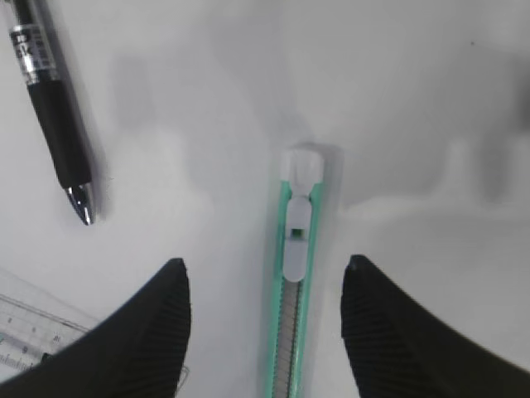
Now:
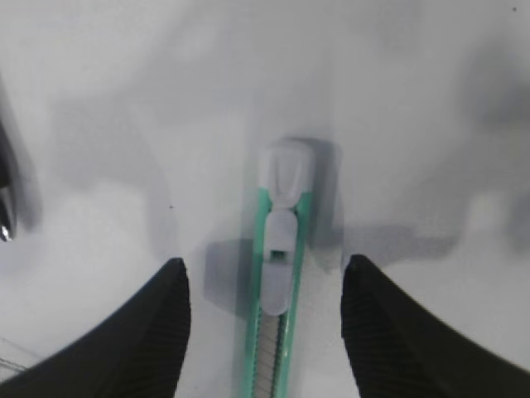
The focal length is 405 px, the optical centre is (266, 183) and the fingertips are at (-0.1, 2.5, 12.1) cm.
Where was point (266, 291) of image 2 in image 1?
[287, 262]
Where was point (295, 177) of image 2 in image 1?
[309, 172]
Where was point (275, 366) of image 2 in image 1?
[294, 328]
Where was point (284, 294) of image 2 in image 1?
[301, 265]
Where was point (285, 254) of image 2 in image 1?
[302, 232]
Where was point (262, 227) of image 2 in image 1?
[284, 211]
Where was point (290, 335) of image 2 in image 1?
[306, 302]
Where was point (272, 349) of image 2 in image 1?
[291, 313]
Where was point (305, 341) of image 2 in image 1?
[319, 310]
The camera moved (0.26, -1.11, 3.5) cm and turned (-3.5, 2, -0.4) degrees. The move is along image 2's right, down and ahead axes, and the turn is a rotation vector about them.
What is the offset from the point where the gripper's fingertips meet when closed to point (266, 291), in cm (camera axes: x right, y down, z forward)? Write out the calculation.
In image 1: (287, 262)
Lens distortion: small
Without the rotation = (287, 262) rotated by (3.5, -2, 0.4) degrees = (272, 237)
Disparity in y = 237 − 291 = -54 px
Pixels from centre = 237 − 183 = 54 px
Depth = (focal length × move down − pixels from centre × move ahead) ÷ disparity = (405 × (-1.11) − 54 × 3.5) ÷ (-54) = (-449.55 − 189) ÷ (-54) = -638.55 ÷ (-54) = 11.8 cm
Right of the camera = (x − centre x) × depth ÷ focal length = (266 − 266) × 11.8 ÷ 405 = 0.0 cm
Down from the camera = (y − centre y) × depth ÷ focal length = (291 − 183) × 11.8 ÷ 405 = 3.1 cm
From the fingertips = (right, down, depth) − fingertips = (0.0, 3.1, 11.8) − (-0.1, 2.5, 12.1) = (0.1, 0.6, -0.3) cm
Between the fingers? yes
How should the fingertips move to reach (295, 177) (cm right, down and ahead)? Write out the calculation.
In image 1: (309, 172)
Lens distortion: small
Without the rotation = (309, 172) rotated by (3.5, -2, 0.4) degrees = (295, 147)
Disparity in y = 147 − 177 = -30 px
Pixels from centre = 147 − 183 = -36 px
Depth = (focal length × move down − pixels from centre × move ahead) ÷ disparity = (405 × (-1.11) − (-36) × 3.5) ÷ (-30) = (-449.55 − (-126)) ÷ (-30) = -323.55 ÷ (-30) = 10.8 cm
Right of the camera = (x − centre x) × depth ÷ focal length = (295 − 266) × 10.8 ÷ 405 = 0.8 cm
Down from the camera = (y − centre y) × depth ÷ focal length = (177 − 183) × 10.8 ÷ 405 = -0.2 cm
From the fingertips = (right, down, depth) − fingertips = (0.8, -0.2, 10.8) − (-0.1, 2.5, 12.1) = (0.9, -2.7, -1.3) cm
Between the fingers? no
